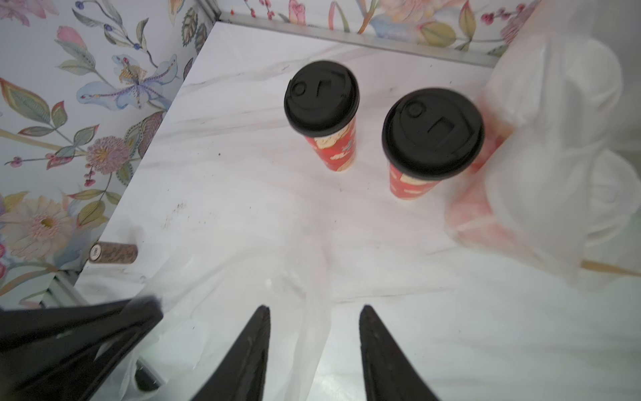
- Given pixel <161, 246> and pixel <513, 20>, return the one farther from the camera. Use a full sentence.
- In this photo, of pixel <161, 246> and pixel <513, 20>, the more distant one is pixel <161, 246>.
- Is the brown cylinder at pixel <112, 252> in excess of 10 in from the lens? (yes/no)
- yes
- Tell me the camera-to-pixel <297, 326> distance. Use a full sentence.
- The depth of pixel <297, 326> is 14.3 in.
